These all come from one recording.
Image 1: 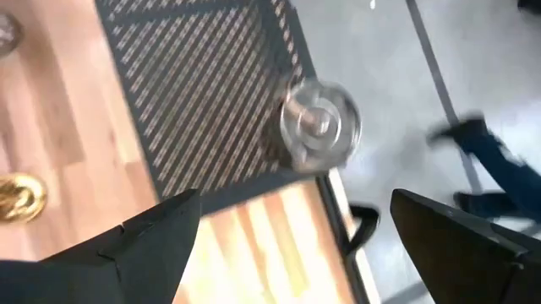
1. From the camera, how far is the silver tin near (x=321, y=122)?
Around 9.4 inches.
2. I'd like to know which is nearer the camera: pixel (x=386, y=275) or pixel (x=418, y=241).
Pixel (x=418, y=241).
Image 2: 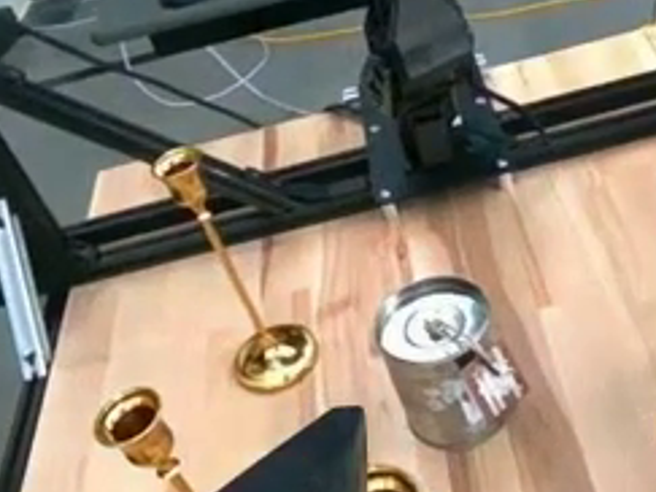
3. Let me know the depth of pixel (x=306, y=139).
Around 36.4 inches.
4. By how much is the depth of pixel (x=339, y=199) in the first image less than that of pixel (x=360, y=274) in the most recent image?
11.2 inches.
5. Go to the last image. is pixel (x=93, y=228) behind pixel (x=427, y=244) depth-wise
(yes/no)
Yes.
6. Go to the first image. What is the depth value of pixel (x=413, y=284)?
Around 55.1 inches.
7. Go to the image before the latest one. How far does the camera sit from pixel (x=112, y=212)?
Around 15.4 inches.
